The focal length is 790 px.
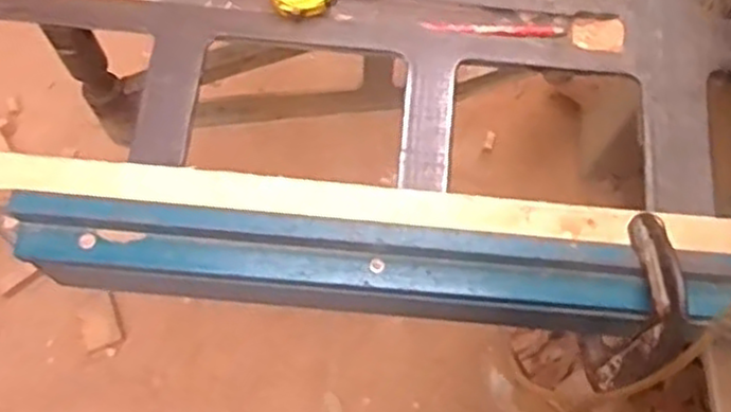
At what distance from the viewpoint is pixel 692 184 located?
0.75 meters

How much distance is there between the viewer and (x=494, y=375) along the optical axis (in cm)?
143.6

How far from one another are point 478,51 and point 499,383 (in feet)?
2.64

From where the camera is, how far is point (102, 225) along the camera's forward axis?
700 mm

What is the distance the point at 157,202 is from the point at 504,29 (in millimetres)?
390

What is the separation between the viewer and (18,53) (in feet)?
5.77

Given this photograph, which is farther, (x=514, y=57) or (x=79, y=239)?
(x=514, y=57)

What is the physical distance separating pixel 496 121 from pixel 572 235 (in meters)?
0.98

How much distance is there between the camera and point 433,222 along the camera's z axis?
67.9 cm

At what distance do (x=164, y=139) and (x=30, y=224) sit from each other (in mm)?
140

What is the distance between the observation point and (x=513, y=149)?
64.62 inches

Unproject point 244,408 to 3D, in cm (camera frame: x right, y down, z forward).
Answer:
(-21.9, 37.0, 146.4)

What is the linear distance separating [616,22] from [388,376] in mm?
839

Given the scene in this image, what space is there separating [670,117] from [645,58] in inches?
2.85

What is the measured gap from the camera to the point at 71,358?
1499mm

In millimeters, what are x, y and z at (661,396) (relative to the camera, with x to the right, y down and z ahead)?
(504, 323, 1325)

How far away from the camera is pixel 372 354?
1.46 meters

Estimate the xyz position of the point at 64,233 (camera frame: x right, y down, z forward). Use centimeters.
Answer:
(-25.9, 2.4, 69.7)

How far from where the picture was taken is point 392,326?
1.46 meters
